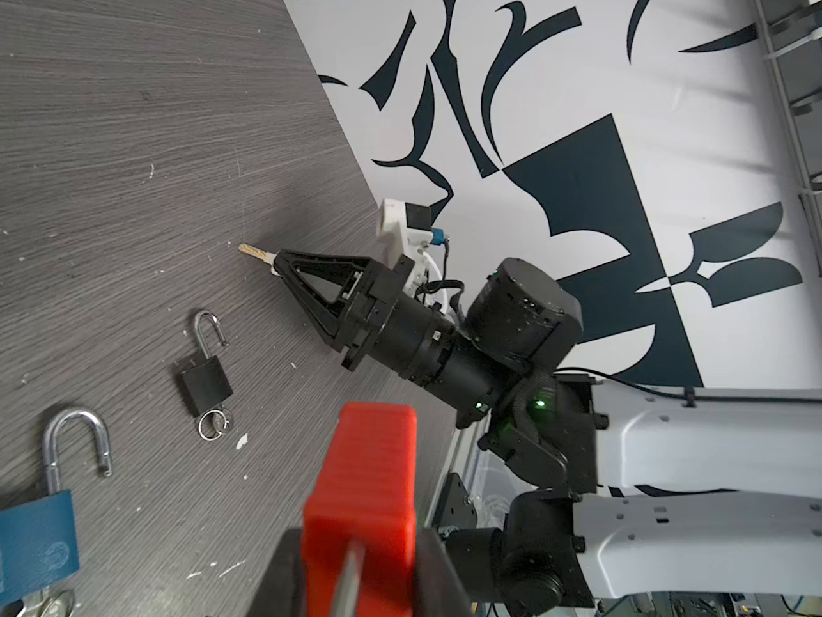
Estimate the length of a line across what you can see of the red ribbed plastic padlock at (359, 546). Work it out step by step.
True span ≈ 1.8 cm
Edge pixels: (301, 544), (414, 549)
Span in pixels = √((414 − 301)² + (549 − 544)²) = 113 px
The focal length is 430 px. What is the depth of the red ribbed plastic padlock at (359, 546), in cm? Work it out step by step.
Depth = focal length × true span / span in pixels = 430 × 1.8 / 113 = 6.8 cm
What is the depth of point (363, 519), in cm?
6.9
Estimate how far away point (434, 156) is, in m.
0.609
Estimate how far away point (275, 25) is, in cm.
51.2
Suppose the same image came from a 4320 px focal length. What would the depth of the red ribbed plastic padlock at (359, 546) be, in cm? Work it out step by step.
Depth = focal length × true span / span in pixels = 4320 × 1.8 / 113 = 68.8 cm
